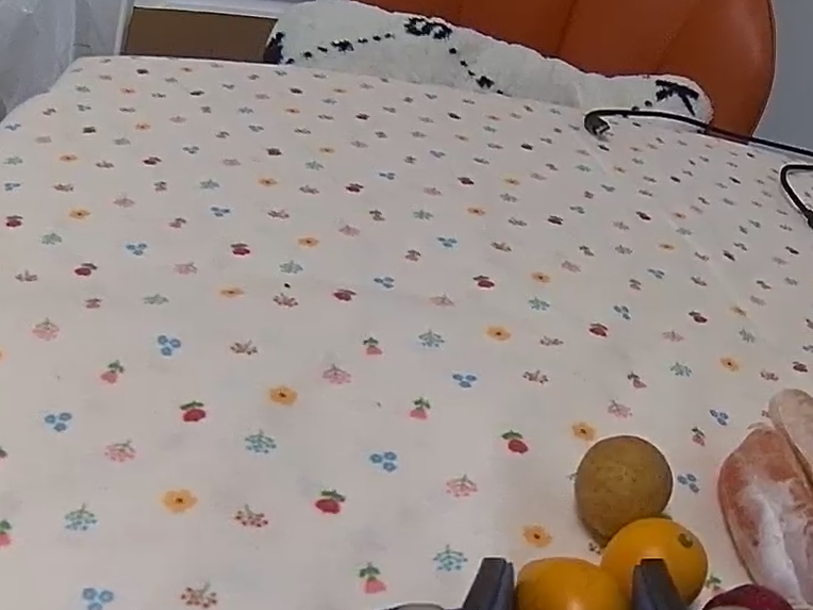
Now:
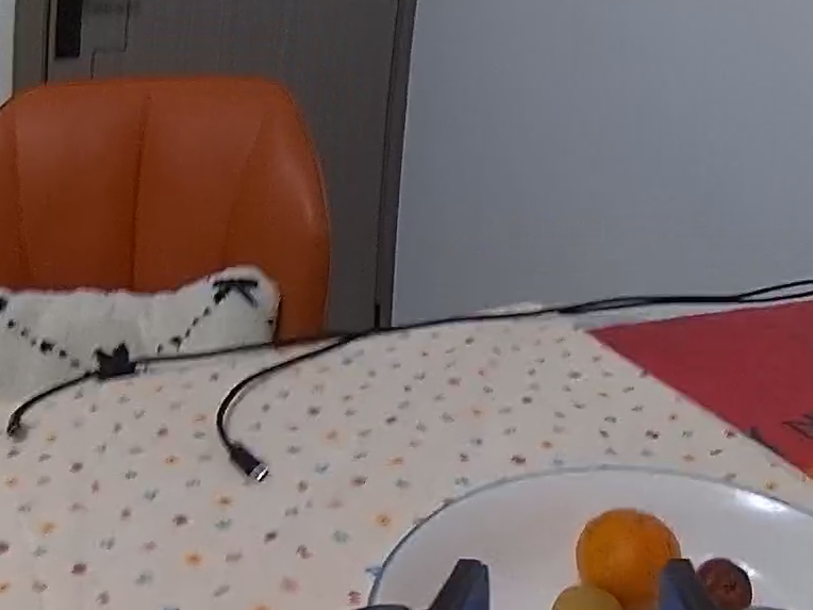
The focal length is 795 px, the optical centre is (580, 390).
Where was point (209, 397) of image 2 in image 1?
[756, 167]
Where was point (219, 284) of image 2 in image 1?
[662, 84]
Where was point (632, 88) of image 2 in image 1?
out of view
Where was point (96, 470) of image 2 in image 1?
[694, 188]
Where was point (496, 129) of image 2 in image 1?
out of view
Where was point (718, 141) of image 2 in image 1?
out of view
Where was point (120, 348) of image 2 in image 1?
hidden
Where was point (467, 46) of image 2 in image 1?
out of view
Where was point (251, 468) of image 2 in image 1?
out of view
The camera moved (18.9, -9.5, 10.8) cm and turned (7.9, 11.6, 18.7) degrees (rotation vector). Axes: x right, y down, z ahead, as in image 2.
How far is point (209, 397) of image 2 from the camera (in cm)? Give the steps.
In image 1: (756, 167)
Lens distortion: too large to triangulate
Estimated depth ≈ 43.0 cm
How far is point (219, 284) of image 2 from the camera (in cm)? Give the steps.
In image 1: (662, 84)
Lens distortion: too large to triangulate
Estimated depth ≈ 72.6 cm
